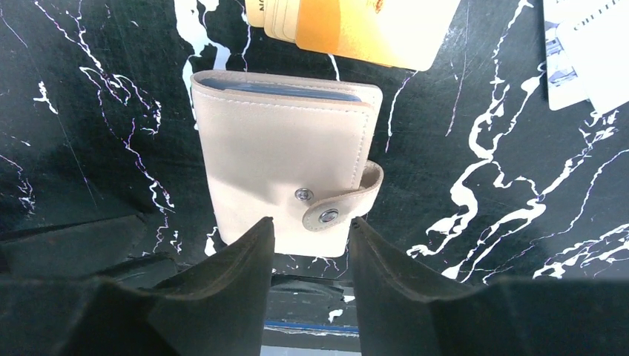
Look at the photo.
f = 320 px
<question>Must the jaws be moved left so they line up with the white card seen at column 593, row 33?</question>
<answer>Nope</answer>
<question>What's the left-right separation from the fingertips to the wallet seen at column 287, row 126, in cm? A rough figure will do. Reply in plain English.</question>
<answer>The side-to-side move that centers the gripper on the wallet seen at column 287, row 126 is 1 cm left.</answer>
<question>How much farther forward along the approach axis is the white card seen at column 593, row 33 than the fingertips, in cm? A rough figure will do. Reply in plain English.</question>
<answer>The forward distance from the fingertips along the tool axis to the white card seen at column 593, row 33 is 3 cm.</answer>
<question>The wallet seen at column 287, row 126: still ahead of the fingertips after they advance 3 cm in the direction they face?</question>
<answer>Nope</answer>
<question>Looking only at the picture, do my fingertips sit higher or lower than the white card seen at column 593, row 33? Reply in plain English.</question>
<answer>The fingertips are lower in the picture.</answer>
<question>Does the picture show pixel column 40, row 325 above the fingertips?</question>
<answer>Nope.</answer>
